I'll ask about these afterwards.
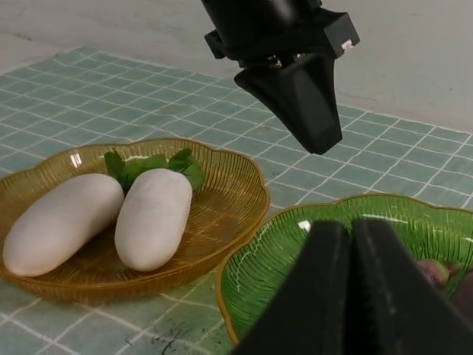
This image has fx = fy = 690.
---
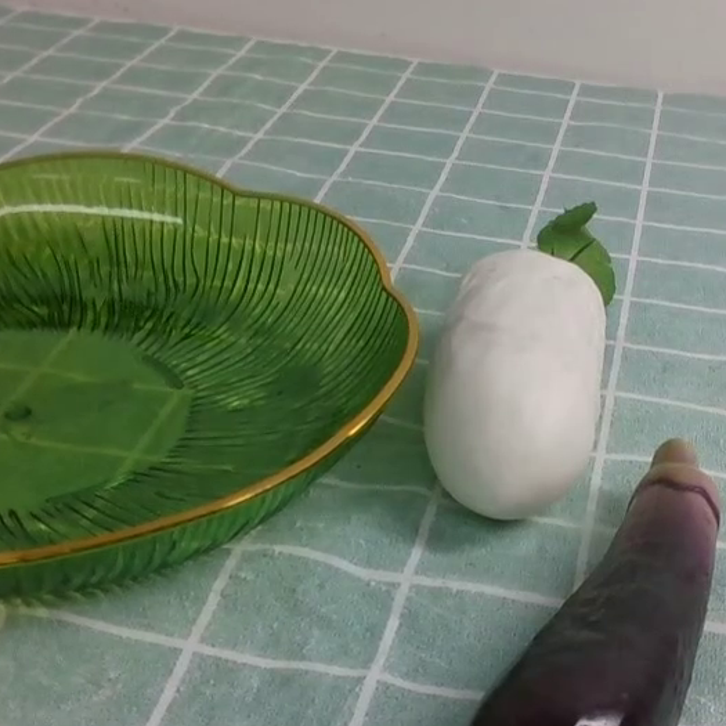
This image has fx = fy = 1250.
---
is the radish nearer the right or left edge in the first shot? left
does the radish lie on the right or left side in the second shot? right
